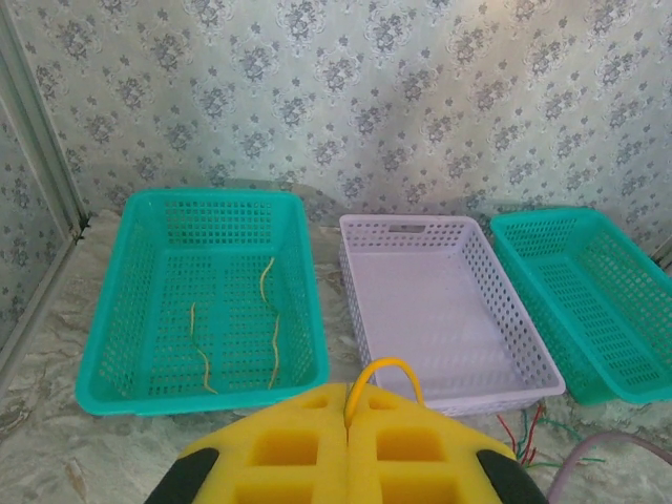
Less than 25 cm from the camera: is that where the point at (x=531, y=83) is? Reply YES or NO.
NO
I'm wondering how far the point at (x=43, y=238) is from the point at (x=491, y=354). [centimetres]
Best guess: 74.2 cm.
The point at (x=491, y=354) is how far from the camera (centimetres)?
Somewhere near 64.4 cm.
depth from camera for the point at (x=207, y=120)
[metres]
It's 0.624 m away.
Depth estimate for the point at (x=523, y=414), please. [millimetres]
I'd say 585 mm.
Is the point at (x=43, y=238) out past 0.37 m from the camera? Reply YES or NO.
YES
